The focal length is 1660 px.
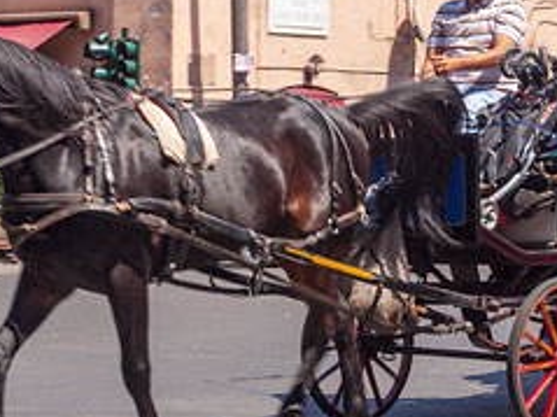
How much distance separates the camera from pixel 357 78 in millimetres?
27374

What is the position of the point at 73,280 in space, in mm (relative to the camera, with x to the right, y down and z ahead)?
(-846, 299, 6876)

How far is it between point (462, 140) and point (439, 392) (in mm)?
2397

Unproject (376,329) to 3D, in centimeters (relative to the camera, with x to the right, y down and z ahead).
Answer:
(47, 59, 801)

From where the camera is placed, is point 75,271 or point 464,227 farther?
point 464,227

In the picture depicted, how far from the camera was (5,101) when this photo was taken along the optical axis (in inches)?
265

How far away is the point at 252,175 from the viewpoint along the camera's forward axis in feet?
24.4

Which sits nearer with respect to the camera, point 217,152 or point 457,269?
point 217,152

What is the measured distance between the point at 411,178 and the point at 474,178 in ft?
1.02

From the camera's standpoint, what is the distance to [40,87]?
6.75 meters

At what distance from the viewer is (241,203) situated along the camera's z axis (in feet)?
24.2

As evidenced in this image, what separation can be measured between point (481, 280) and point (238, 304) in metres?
8.06

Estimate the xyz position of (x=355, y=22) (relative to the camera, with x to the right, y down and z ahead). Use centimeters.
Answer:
(127, -308, 2738)

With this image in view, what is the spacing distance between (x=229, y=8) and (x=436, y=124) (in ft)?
59.4

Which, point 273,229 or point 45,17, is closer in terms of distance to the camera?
point 273,229

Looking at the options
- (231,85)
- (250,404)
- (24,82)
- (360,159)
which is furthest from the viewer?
(231,85)

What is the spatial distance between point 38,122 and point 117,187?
413 millimetres

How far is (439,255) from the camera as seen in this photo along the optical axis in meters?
8.37

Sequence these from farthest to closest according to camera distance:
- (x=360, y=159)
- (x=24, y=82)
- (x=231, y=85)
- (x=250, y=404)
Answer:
1. (x=231, y=85)
2. (x=250, y=404)
3. (x=360, y=159)
4. (x=24, y=82)

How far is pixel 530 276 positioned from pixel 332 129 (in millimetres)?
1491

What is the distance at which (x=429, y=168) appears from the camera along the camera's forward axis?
8124 millimetres

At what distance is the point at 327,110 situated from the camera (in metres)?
7.90

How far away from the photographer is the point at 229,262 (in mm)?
7465
